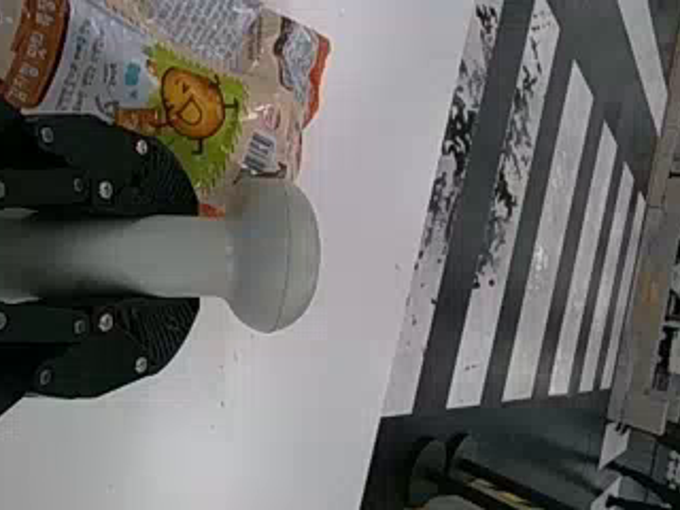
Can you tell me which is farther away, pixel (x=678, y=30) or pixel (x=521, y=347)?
pixel (x=678, y=30)
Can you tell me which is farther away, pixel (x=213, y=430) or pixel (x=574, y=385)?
pixel (x=574, y=385)
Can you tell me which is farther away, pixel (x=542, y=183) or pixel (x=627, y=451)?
pixel (x=627, y=451)
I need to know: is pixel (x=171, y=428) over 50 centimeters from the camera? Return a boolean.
false
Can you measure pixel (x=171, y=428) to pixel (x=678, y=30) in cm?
724 centimeters
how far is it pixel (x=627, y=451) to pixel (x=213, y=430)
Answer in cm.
852 centimeters
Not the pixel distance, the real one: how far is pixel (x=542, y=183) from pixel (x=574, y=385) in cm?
223 centimeters
